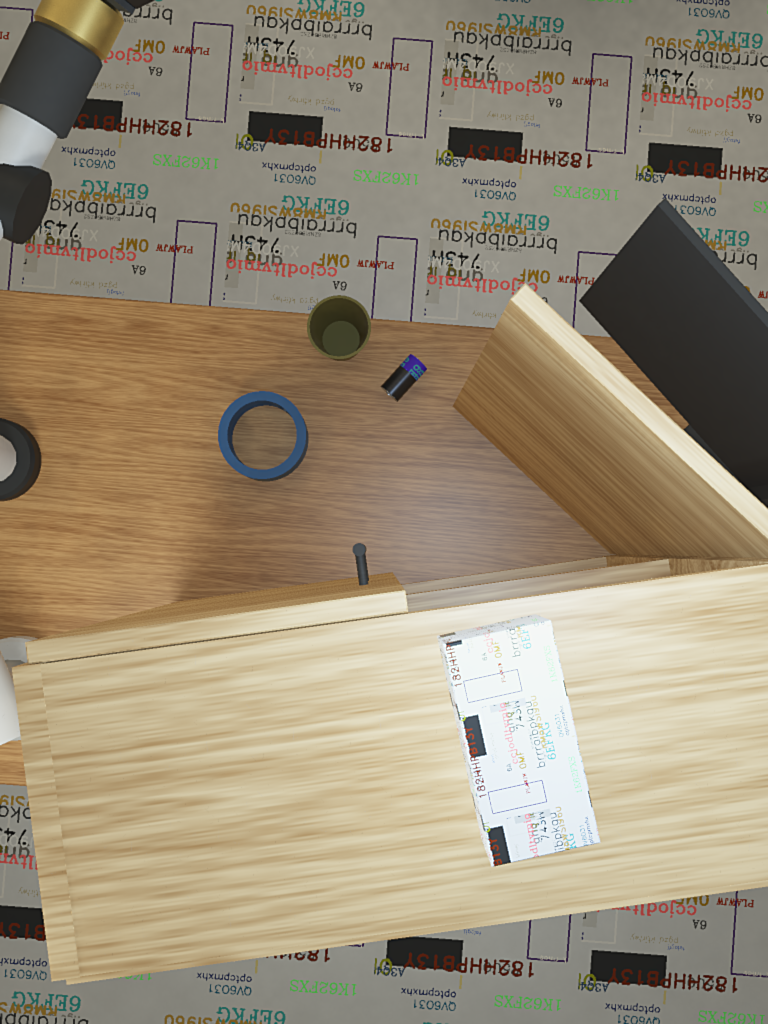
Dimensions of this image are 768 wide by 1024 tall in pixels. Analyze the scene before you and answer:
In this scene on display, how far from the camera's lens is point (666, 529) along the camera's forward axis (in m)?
1.01

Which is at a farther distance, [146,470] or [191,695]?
[146,470]

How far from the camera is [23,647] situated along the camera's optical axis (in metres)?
1.33

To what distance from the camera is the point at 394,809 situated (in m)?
0.77

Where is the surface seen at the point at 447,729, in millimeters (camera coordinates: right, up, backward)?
(40, -138, -772)

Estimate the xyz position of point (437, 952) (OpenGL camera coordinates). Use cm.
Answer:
(9.7, -79.5, -219.0)

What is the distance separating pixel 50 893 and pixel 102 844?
0.146 ft

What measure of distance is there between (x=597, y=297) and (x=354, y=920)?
0.71 meters

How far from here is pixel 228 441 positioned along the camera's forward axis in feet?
4.37

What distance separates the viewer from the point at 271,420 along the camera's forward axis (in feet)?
4.51

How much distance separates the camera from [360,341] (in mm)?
1363

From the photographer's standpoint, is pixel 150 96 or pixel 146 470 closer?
pixel 146 470

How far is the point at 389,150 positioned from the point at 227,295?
1.314ft

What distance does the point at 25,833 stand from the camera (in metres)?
2.19

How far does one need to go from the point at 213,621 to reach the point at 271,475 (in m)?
0.56

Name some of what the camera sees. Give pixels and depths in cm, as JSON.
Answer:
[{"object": "box", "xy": [518, 739], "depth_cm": 70.2}, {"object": "battery", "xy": [403, 377], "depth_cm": 135.1}]

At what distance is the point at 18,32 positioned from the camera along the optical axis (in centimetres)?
223.5

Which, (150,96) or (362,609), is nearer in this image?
(362,609)
